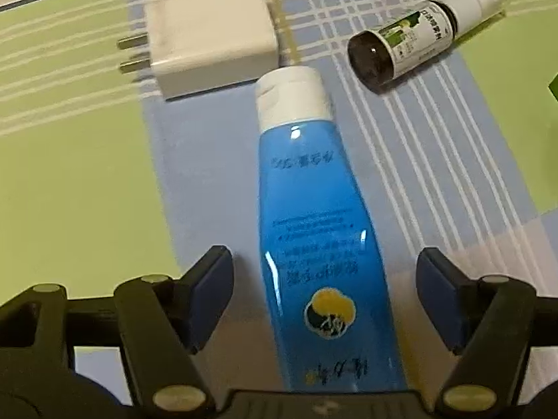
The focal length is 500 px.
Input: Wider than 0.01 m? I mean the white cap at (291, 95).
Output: yes
